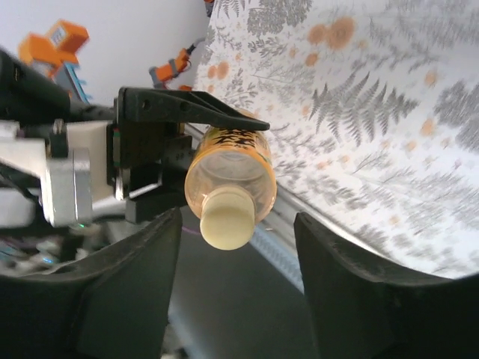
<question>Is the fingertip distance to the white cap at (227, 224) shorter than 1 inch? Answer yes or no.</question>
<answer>yes</answer>
